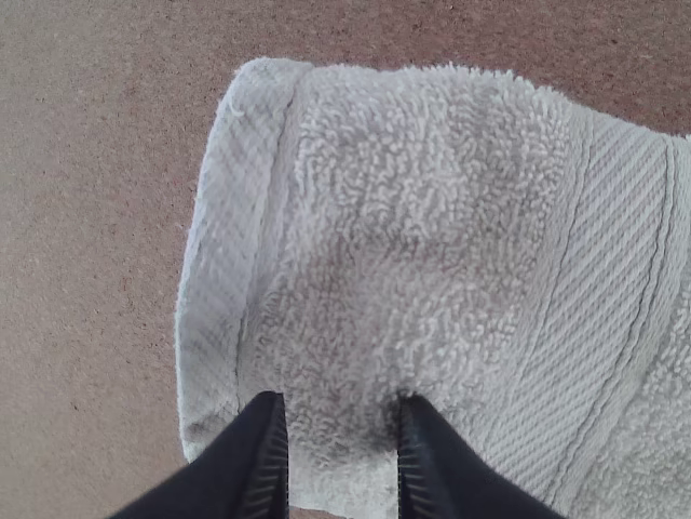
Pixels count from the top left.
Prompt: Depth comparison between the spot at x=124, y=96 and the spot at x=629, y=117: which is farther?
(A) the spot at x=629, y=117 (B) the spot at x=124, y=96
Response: B

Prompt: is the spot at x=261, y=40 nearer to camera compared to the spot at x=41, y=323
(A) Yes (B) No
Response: A

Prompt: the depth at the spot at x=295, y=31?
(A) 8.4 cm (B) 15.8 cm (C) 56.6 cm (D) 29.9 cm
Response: B

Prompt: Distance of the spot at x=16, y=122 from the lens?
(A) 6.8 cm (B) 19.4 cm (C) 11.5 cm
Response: B

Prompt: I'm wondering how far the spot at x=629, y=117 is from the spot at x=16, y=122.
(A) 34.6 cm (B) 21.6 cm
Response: B

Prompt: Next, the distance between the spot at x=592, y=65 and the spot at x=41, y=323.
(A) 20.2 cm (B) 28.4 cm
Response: A

